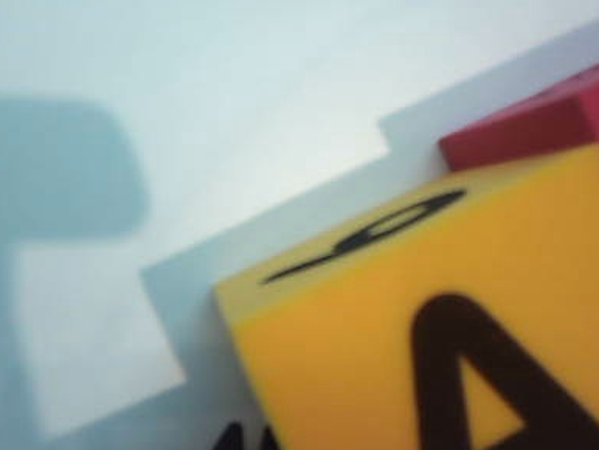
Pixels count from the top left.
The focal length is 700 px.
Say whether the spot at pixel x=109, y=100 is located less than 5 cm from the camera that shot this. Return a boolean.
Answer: False
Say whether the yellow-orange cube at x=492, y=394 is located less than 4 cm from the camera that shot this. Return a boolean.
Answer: False
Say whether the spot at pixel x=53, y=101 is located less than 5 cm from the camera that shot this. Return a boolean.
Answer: False
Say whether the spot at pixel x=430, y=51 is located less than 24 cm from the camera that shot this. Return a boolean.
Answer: True
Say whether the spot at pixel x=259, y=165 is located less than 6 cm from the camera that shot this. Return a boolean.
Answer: False
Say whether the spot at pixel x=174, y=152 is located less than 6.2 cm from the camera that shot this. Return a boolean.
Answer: False
